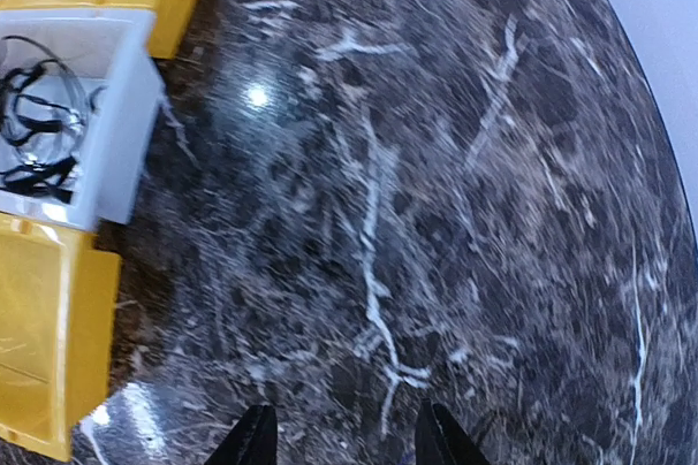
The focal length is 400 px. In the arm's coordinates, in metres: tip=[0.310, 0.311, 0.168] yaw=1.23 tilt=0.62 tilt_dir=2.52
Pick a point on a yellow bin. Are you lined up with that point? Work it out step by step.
Yellow bin: at (35, 336)
Spot straight below the gripper: (300, 339)
Offset right in the picture ~ -0.189 m
Offset up in the picture ~ -0.009 m
Picture right, in the arm's axes = (cos(yaw), sin(yaw)) = (cos(1.23), sin(1.23)) = (0.334, 0.942)
Picture up, in the arm's axes = (-sin(yaw), cos(yaw)) = (-0.942, 0.334)
Move = offset right * picture right + offset up * picture up = -0.189 * (0.334, 0.942) + (-0.009) * (-0.942, 0.334) = (-0.055, -0.181) m
New position = tip + move = (0.310, 0.311) + (-0.055, -0.181) = (0.255, 0.130) m
Distance to move = sqrt((-0.055)**2 + (-0.181)**2) = 0.189 m
Lined up (within 0.02 m)? 0.189 >= 0.02, so no
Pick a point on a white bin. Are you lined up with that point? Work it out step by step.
White bin: at (100, 43)
Spot straight below the gripper: (300, 339)
Offset right in the picture ~ -0.130 m
Offset up in the picture ~ 0.171 m
Picture right, in the arm's axes = (cos(yaw), sin(yaw)) = (cos(1.23), sin(1.23)) = (0.334, 0.942)
Picture up, in the arm's axes = (-sin(yaw), cos(yaw)) = (-0.942, 0.334)
Move = offset right * picture right + offset up * picture up = -0.130 * (0.334, 0.942) + 0.171 * (-0.942, 0.334) = (-0.205, -0.065) m
New position = tip + move = (0.310, 0.311) + (-0.205, -0.065) = (0.105, 0.246) m
Distance to move = sqrt((-0.205)**2 + (-0.065)**2) = 0.215 m
Lined up (within 0.02 m)? 0.215 >= 0.02, so no
